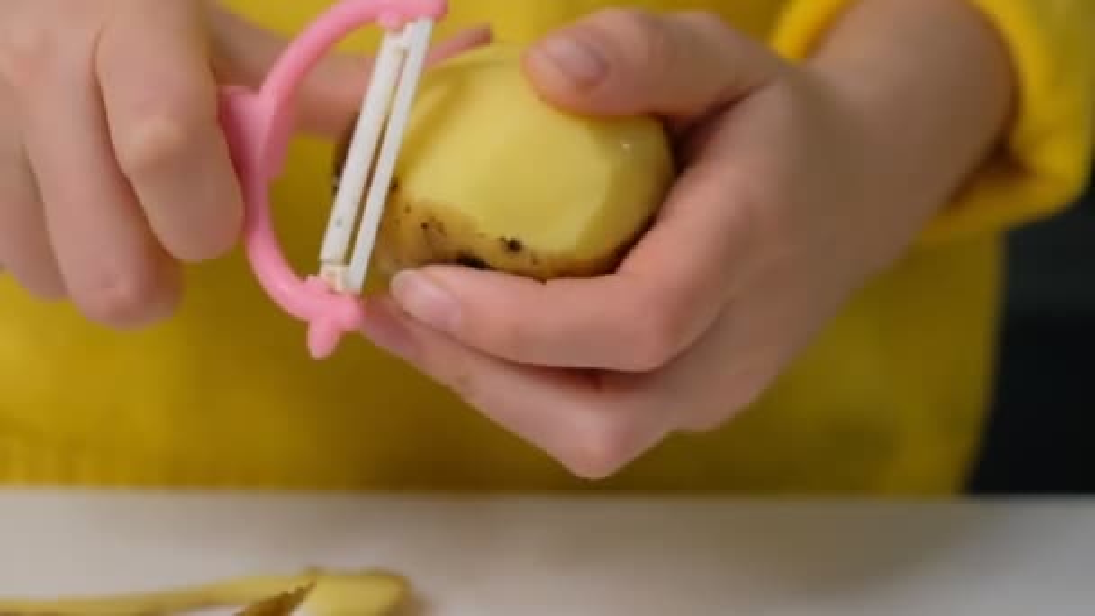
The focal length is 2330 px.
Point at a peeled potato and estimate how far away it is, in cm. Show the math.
Position in the image: (515, 177)
Edges: (339, 163), (667, 188)
Span in the image = √((667 - 339)² + (188 - 163)²) = 329 px
Real span ≈ 7.1 cm
Depth = focal length · real span / span in the image = 2330 · 7.1 / 329 = 50.3 cm
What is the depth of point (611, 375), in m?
0.523
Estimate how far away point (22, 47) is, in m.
0.533
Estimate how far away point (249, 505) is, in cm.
65.0
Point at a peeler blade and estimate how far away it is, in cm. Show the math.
Position in the image: (370, 163)
Edges: (334, 289), (413, 22)
Span in the image = √((413 - 334)² + (289 - 22)²) = 278 px
Real span ≈ 5.9 cm
Depth = focal length · real span / span in the image = 2330 · 5.9 / 278 = 49.4 cm
